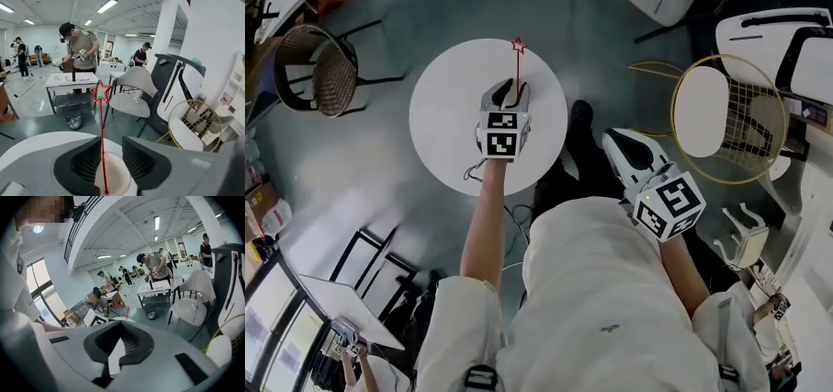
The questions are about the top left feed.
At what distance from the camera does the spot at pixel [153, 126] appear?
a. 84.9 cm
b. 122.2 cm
b
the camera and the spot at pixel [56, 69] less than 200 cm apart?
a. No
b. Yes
a
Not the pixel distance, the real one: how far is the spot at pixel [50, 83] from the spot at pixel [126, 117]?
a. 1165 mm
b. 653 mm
a
